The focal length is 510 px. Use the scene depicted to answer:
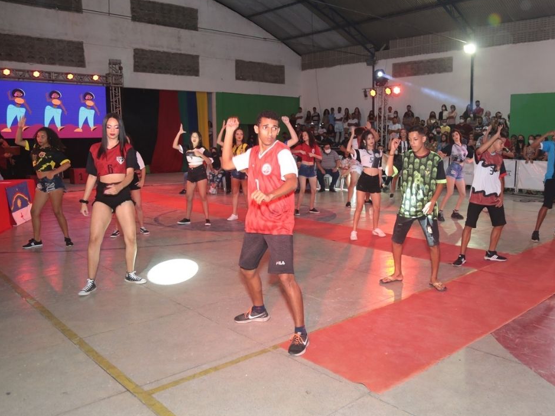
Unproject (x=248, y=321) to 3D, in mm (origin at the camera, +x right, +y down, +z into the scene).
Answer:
(-262, 1049, 4723)

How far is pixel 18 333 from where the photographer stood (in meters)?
4.66

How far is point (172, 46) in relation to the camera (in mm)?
23844

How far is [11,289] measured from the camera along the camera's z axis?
6.03m

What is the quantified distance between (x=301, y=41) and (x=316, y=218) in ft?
59.1

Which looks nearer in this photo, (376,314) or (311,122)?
(376,314)

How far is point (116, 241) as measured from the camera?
28.3ft

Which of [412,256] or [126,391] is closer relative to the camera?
[126,391]

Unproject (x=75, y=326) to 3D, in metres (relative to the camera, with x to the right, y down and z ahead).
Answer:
(-1.82, 1.08, 4.78)

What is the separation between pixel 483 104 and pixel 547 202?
12762mm

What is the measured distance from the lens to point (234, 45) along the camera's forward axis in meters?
25.6

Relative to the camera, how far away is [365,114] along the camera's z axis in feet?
80.2

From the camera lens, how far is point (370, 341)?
13.7 feet

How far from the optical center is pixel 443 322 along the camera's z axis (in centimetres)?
457

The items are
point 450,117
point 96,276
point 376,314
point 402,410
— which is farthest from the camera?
point 450,117

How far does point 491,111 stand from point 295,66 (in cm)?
1216

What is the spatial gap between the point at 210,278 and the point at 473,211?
3.57 meters

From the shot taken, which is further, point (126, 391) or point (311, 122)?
point (311, 122)

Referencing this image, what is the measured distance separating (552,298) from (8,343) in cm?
524

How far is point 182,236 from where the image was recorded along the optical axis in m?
9.04

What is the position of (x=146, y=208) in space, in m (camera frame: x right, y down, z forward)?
(-3.18, 0.01, 12.78)

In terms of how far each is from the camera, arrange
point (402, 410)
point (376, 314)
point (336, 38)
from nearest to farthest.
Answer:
point (402, 410)
point (376, 314)
point (336, 38)

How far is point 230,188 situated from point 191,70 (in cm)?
1081
